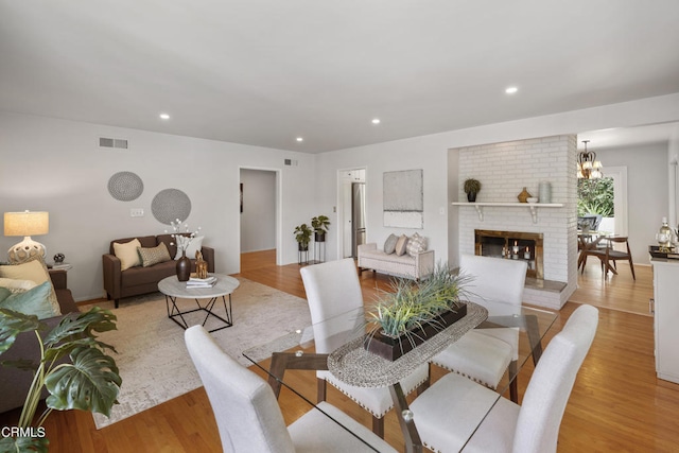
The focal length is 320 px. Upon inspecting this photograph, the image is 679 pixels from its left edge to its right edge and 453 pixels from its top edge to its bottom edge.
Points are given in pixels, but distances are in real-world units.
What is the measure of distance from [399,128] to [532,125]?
1.76 meters

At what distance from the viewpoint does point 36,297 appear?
1.39 m

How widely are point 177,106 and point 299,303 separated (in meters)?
2.83

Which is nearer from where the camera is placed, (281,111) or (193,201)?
(281,111)

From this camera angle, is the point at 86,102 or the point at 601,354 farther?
the point at 86,102

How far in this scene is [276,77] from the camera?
113 inches

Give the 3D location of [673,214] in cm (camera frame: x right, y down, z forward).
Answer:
(558, -20, 535)

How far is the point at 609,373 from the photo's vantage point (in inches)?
98.7

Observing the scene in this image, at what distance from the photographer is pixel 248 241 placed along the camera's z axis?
28.4ft

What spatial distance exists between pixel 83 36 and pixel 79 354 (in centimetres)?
216

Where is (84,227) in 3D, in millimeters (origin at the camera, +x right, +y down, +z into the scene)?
(-3575, 15, 4480)

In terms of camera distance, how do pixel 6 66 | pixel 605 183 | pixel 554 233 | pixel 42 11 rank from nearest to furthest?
1. pixel 42 11
2. pixel 6 66
3. pixel 554 233
4. pixel 605 183

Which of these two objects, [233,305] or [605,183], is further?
[605,183]

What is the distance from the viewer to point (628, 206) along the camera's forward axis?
6.61m

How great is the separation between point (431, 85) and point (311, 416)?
9.63 ft

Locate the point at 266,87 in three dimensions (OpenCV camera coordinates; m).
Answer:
(-0.71, -1.35, 3.11)

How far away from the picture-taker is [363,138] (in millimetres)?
5551

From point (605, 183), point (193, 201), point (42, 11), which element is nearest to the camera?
point (42, 11)

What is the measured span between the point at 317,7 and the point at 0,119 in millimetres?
4454

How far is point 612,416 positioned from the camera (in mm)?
2012

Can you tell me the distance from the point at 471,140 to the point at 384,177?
168 cm

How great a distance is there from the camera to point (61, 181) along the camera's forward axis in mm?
4289

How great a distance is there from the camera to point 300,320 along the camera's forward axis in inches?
144
